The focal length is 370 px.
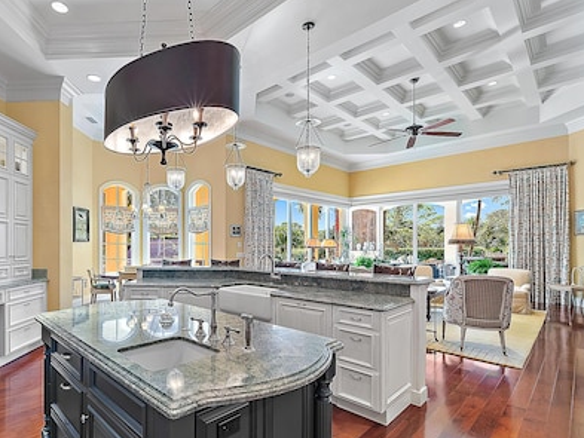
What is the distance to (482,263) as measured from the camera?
741cm

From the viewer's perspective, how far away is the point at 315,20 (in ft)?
13.2

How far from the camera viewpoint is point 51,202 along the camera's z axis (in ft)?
14.5

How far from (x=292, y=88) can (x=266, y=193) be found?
222cm

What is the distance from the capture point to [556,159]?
895cm

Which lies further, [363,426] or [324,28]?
[324,28]

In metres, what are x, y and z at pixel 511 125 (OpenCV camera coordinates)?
(4.49, -1.92, 9.13)

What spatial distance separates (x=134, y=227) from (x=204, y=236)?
1573 millimetres

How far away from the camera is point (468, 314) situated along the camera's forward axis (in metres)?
5.01

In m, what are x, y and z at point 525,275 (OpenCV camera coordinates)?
(4.39, 1.16, 8.14)

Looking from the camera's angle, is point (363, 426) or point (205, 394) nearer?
point (205, 394)

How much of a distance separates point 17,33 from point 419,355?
5024 millimetres

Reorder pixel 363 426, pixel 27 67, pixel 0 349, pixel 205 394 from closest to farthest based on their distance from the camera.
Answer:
pixel 205 394
pixel 363 426
pixel 0 349
pixel 27 67

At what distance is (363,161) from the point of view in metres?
11.3

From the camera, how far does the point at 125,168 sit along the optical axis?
24.8ft

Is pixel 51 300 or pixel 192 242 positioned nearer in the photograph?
pixel 51 300

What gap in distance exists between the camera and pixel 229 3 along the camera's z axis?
3968mm

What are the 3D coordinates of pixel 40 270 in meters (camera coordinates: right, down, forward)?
(-3.32, 0.68, 4.30)

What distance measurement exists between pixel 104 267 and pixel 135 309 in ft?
18.7

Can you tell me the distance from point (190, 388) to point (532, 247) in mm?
9338

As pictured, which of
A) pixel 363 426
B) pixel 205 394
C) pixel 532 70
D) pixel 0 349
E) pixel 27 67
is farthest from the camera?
pixel 532 70

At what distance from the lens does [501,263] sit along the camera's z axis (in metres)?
9.55

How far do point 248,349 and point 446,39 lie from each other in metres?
5.76
